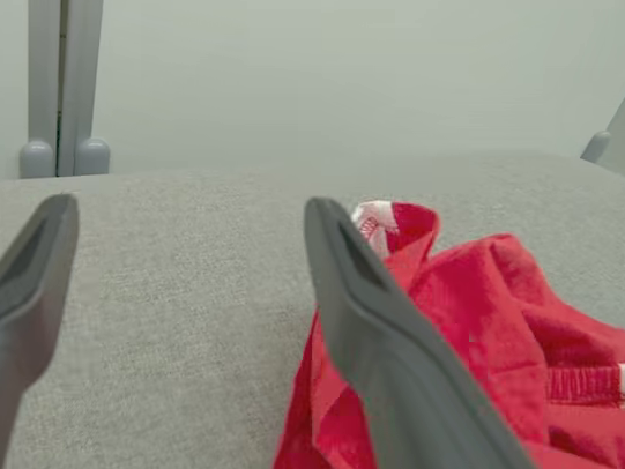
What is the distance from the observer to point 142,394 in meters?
0.236

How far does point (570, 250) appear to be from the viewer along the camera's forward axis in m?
0.469

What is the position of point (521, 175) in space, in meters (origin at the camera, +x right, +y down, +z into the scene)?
(0.190, -0.058, 0.580)

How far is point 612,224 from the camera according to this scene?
0.538 m

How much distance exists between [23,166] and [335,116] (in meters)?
0.428

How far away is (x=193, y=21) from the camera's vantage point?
0.613 m

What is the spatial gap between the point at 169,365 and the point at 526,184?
0.413 metres

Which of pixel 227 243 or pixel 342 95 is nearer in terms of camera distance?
pixel 227 243

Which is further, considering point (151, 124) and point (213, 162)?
point (213, 162)

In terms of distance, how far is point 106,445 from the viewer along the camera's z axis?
0.696 ft

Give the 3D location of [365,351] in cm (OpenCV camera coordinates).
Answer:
(0.7, 1.6, 8.3)

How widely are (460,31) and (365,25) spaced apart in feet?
0.528

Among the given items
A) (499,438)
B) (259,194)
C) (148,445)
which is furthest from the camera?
(259,194)

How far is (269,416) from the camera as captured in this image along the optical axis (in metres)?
0.250

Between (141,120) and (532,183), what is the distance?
419mm

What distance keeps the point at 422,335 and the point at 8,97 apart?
1.981 ft

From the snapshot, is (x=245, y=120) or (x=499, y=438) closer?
(x=499, y=438)

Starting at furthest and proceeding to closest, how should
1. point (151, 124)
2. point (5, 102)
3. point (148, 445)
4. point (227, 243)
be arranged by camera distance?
point (151, 124) > point (5, 102) > point (227, 243) > point (148, 445)

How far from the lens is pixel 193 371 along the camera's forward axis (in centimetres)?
25.4

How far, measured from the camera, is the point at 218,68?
2.192 ft

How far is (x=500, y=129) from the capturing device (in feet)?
3.281

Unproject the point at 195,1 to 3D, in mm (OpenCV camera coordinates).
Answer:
(-126, -260, 599)
